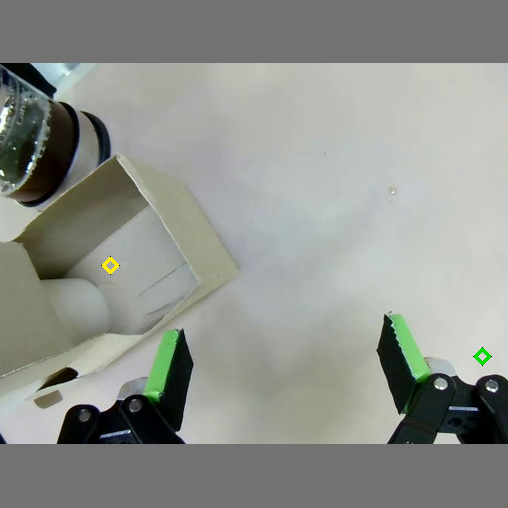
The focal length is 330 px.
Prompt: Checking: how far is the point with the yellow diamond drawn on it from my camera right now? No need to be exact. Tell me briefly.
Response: 0.26 metres.

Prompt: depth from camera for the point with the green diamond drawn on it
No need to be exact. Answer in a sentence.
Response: The depth is 0.21 metres.

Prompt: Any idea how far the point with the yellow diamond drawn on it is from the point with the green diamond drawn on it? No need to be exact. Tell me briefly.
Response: roughly 0.31 metres

